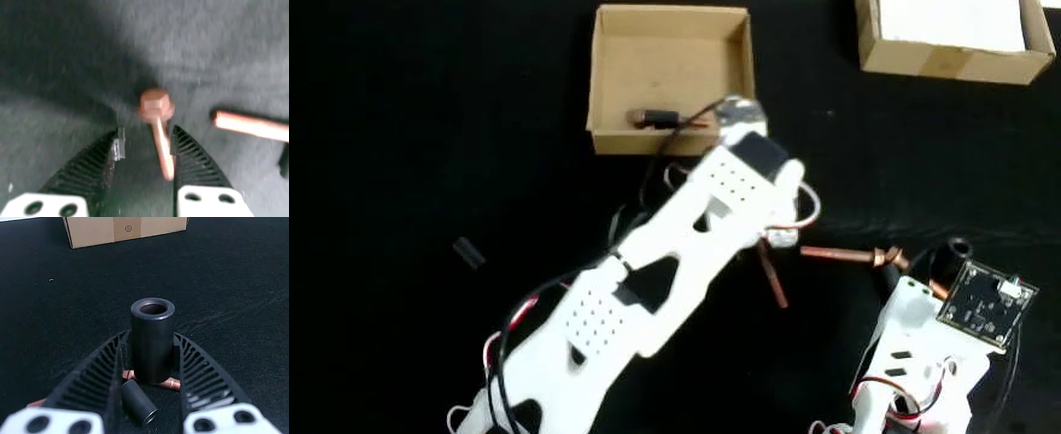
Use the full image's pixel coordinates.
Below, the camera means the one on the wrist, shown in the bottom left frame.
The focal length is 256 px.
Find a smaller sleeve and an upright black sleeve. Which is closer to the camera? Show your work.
Smaller sleeve: at (139, 403), depth ≈ 21.3 cm
Upright black sleeve: at (153, 332), depth ≈ 11.1 cm
Compare the depths: 11.1 < 21.3
Closer to the camera: upright black sleeve
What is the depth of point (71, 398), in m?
0.09
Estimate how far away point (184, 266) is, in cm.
35.7
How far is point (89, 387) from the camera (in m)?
0.09
